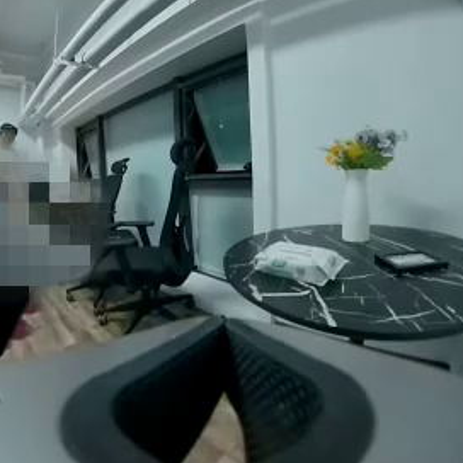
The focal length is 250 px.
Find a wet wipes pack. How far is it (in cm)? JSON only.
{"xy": [314, 266], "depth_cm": 50.9}
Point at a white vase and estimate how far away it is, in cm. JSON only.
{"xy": [354, 198], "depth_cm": 78.7}
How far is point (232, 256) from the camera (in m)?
0.736
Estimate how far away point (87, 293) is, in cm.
196.1
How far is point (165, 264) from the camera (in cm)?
132.0
